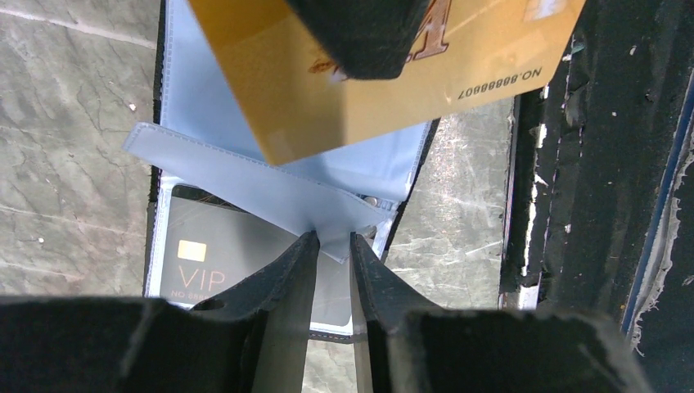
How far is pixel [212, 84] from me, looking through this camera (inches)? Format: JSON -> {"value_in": 4.8}
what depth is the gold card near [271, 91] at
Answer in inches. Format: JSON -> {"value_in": 3.1}
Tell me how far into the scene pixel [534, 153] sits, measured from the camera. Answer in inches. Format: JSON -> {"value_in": 5.9}
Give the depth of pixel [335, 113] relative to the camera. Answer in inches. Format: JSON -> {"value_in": 3.5}
